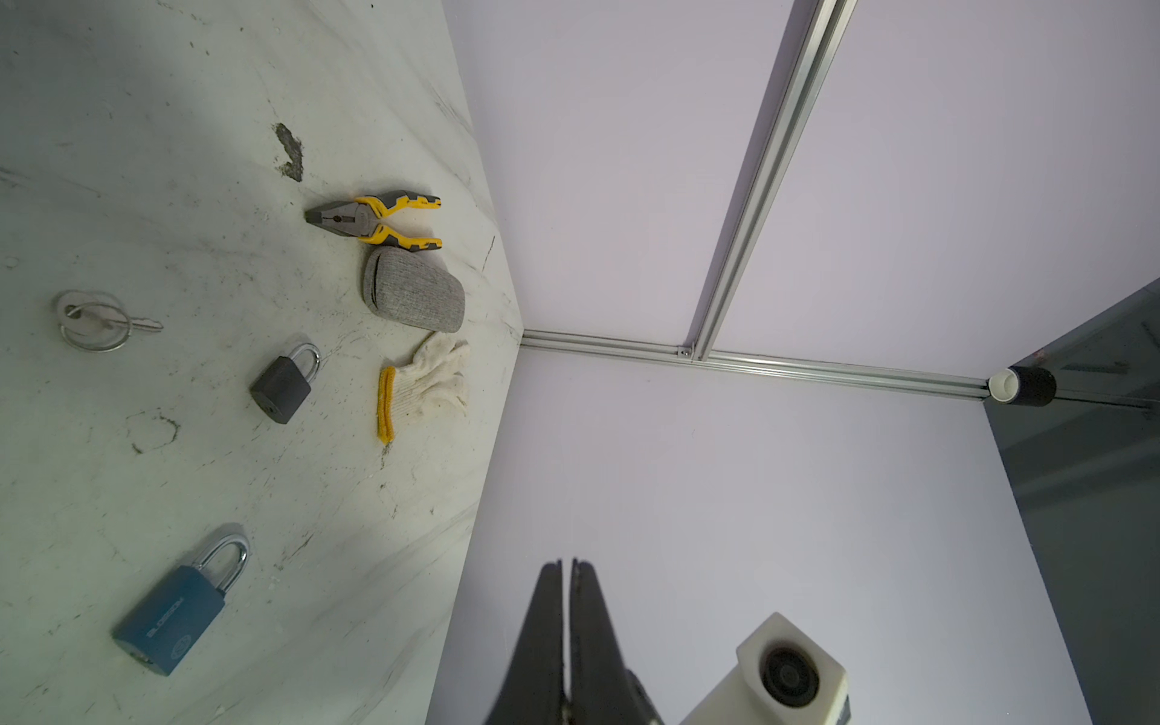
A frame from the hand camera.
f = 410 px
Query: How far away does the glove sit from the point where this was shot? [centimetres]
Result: 44.8 centimeters.
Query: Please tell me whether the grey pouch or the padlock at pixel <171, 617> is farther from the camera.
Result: The grey pouch.
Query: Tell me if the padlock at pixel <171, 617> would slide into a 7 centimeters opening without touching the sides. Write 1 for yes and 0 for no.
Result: 1
